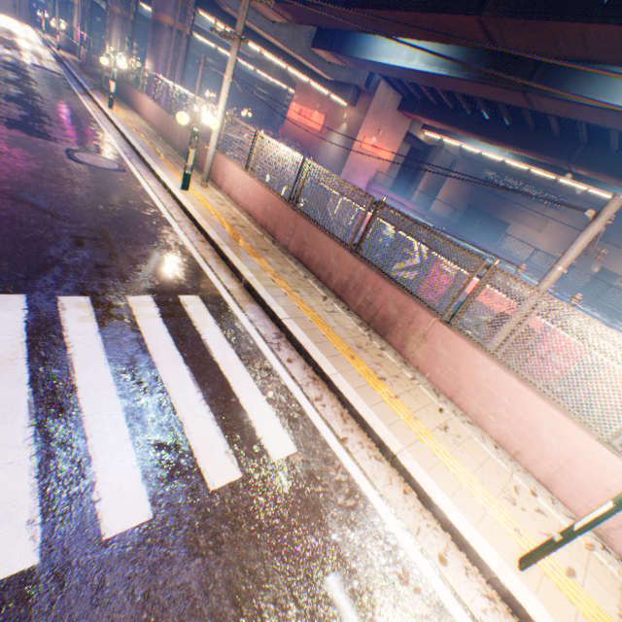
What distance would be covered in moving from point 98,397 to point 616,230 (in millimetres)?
49212

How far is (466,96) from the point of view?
22703 mm

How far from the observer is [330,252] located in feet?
23.5

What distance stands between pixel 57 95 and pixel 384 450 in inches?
783

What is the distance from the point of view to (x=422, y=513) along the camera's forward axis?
353 cm

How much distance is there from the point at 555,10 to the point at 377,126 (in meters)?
23.8

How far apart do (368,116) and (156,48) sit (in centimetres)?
1790

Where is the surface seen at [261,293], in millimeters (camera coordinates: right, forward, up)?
(-935, 5922, 342)

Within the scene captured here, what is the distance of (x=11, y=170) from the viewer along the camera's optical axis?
6488 millimetres

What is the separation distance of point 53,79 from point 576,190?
5018 centimetres

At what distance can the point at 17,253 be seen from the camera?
4.48m

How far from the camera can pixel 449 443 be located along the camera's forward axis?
14.5ft

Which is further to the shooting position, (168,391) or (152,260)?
(152,260)

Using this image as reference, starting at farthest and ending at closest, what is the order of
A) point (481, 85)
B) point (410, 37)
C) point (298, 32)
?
point (298, 32)
point (481, 85)
point (410, 37)

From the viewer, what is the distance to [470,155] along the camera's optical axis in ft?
149

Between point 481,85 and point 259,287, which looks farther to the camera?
point 481,85

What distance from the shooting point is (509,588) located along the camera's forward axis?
3.00 m

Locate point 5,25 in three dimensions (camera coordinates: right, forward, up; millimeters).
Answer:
(-31066, 31609, 28992)

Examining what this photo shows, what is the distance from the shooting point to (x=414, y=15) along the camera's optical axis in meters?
11.6

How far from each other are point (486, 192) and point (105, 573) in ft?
174

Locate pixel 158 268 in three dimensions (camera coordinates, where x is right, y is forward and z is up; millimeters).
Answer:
(-2745, 5613, 763)

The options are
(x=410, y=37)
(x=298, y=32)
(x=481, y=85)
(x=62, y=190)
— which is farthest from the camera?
(x=298, y=32)
